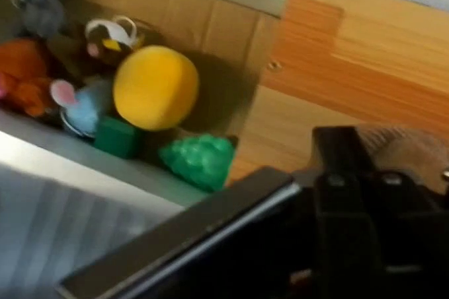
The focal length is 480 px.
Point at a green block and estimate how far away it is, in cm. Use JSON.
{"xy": [116, 137], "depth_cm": 40.6}
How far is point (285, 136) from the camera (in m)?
0.311
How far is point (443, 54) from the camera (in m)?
0.295
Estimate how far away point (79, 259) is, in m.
0.323
